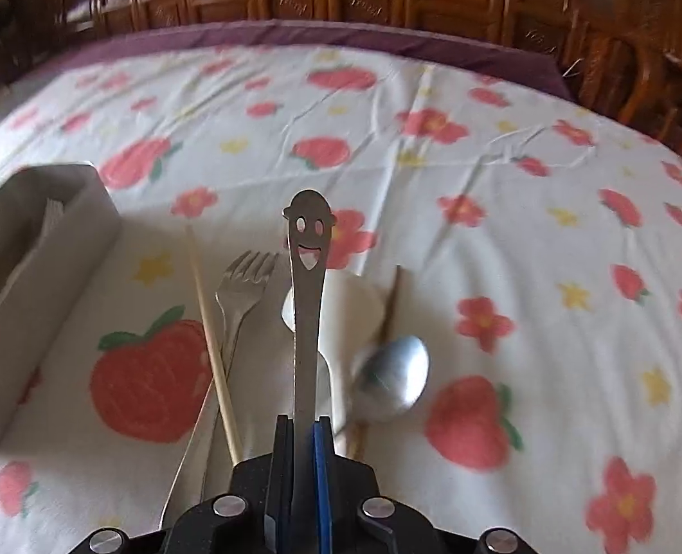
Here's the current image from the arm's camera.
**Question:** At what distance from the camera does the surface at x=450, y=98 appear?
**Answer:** 39.9 cm

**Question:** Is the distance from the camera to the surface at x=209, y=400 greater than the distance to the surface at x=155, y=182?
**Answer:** No

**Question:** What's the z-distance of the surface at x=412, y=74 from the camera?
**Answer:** 43.8 cm

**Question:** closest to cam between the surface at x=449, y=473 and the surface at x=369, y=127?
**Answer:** The surface at x=449, y=473

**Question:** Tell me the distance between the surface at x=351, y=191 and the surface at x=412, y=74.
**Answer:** 25.5 cm

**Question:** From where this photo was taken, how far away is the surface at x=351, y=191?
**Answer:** 28.7 cm

